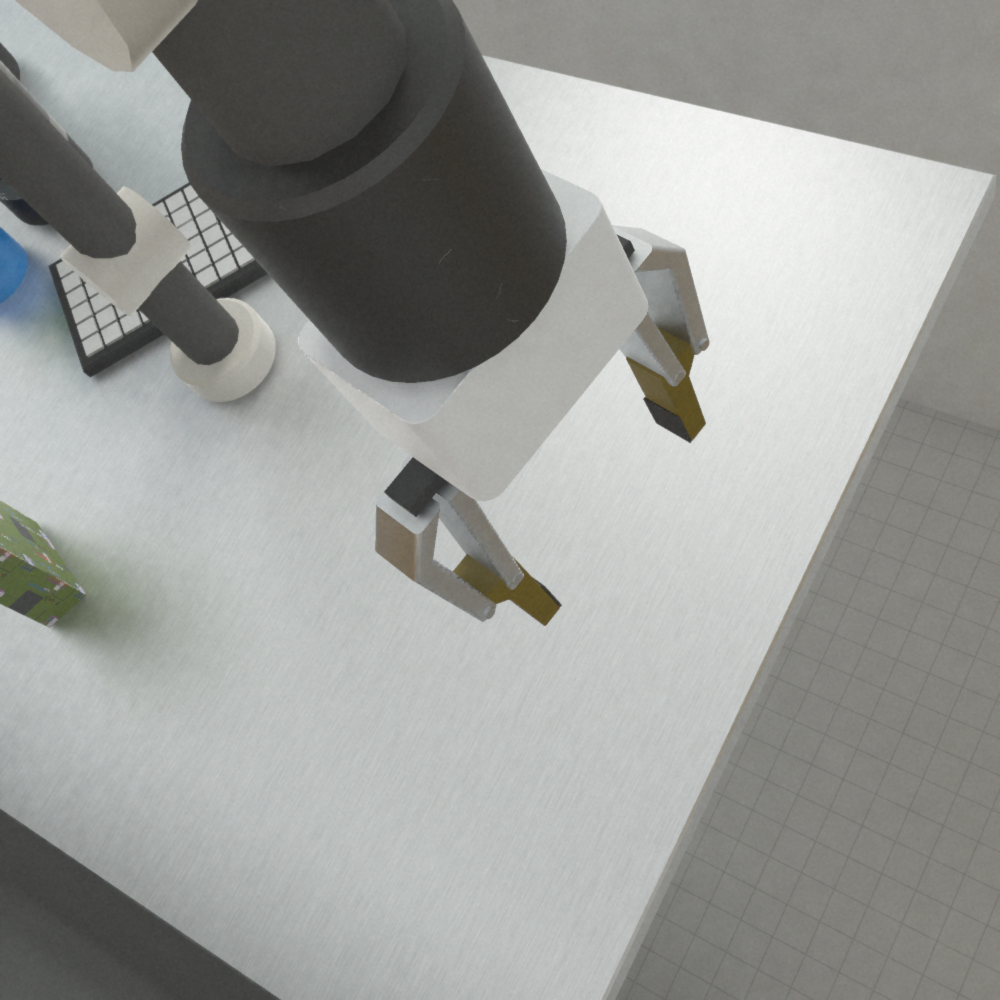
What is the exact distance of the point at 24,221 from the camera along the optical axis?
1.155m

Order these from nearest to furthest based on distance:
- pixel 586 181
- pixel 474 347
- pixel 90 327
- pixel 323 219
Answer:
pixel 323 219 → pixel 474 347 → pixel 586 181 → pixel 90 327

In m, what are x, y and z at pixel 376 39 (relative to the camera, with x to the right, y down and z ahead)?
(-0.026, -0.096, 0.258)

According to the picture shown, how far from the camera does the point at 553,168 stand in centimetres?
100.5

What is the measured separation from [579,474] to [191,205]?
0.449 m

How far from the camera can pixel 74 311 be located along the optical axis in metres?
1.073

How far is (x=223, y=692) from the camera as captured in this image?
0.905m

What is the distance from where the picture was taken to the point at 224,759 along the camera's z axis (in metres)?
0.883

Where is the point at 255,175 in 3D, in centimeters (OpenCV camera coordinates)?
(-5.4, -7.1, 27.1)

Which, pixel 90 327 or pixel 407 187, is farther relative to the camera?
pixel 90 327

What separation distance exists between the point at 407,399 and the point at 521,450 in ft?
0.148

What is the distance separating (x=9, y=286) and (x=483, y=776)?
0.648m

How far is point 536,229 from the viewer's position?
306 millimetres

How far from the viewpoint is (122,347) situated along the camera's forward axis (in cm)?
104.7

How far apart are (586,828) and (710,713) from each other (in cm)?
10.8

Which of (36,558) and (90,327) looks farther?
(90,327)

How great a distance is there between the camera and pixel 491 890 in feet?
2.601

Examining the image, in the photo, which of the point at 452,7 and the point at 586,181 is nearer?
the point at 452,7

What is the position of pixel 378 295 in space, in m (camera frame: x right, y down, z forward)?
(-0.028, -0.048, 0.289)

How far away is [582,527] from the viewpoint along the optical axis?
87.3 centimetres

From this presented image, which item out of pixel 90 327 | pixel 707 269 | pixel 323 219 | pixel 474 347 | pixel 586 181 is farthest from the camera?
pixel 90 327

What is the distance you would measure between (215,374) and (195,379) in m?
0.018

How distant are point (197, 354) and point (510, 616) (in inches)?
12.98
